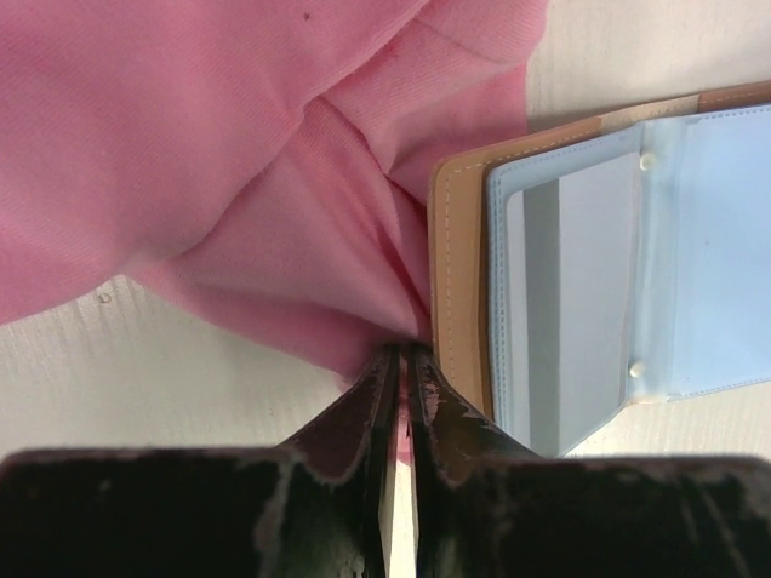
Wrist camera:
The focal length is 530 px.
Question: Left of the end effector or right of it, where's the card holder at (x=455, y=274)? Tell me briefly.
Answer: Confirmed: right.

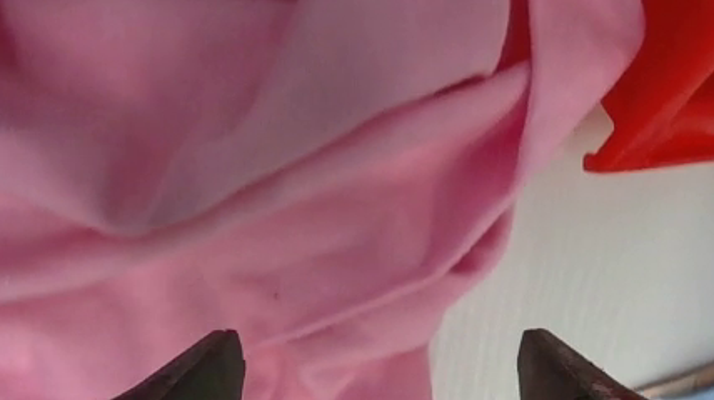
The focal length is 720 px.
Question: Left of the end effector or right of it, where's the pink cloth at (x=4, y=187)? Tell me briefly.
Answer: Confirmed: left.

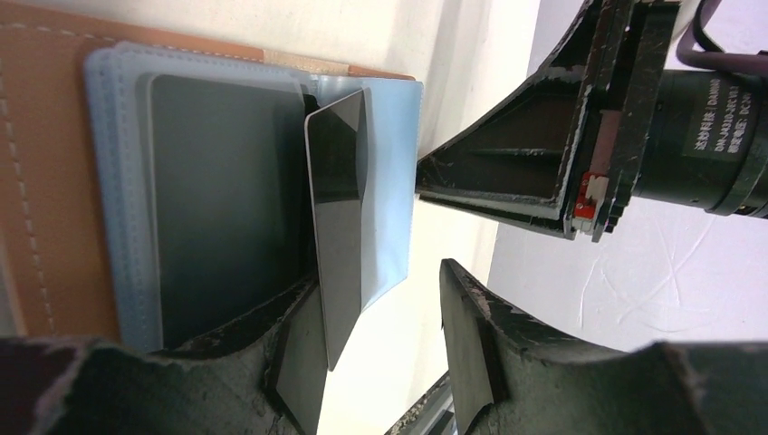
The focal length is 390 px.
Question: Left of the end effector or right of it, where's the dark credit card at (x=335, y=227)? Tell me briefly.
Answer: Confirmed: left.

